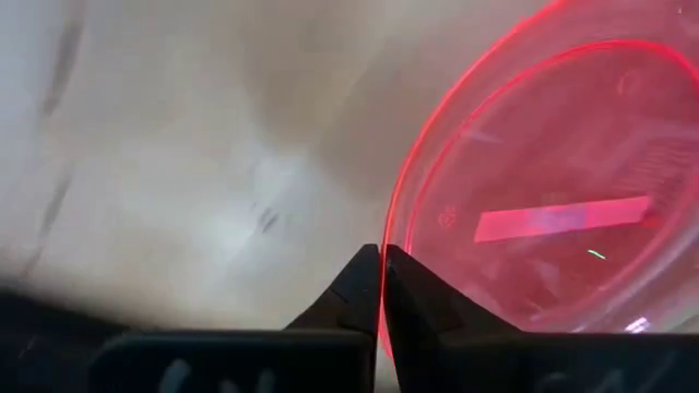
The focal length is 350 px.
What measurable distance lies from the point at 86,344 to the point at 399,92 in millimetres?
149

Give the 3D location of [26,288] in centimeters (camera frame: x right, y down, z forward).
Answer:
(-11.4, 3.1, 12.3)

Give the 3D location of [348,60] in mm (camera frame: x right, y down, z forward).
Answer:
(-1, -38, 97)

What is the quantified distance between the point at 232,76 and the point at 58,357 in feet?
0.424

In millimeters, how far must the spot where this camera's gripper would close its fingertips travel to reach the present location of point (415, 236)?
31

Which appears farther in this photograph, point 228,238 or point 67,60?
point 228,238

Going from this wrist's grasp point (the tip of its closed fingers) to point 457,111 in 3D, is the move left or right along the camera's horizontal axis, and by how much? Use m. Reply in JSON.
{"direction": "right", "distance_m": 0.023}

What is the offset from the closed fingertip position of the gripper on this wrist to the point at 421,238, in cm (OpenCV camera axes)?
(1.7, -0.4, 2.8)

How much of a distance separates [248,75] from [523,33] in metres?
0.079

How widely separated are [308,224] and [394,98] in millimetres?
52

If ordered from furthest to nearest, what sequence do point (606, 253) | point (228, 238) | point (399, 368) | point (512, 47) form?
point (606, 253), point (228, 238), point (512, 47), point (399, 368)

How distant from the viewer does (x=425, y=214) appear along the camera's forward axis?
0.432 feet

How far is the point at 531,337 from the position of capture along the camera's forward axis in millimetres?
36

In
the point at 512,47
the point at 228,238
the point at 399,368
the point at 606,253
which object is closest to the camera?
the point at 399,368

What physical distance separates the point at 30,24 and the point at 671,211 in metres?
0.226

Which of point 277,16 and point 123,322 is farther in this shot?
point 123,322

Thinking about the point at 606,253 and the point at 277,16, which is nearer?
the point at 277,16

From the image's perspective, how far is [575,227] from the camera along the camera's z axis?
0.474 feet

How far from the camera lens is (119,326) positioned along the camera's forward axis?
0.449 feet

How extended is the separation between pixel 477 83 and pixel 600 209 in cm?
8.1

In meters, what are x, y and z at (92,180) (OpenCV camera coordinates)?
(-0.079, -0.006, 0.106)

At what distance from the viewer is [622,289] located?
170mm

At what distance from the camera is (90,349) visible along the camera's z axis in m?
0.136

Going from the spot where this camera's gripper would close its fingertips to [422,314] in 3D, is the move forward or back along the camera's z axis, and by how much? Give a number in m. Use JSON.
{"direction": "back", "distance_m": 0.045}

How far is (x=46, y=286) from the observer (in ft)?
0.405

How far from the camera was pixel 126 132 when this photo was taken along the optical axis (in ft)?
0.329

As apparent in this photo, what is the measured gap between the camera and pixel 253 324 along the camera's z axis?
0.485ft
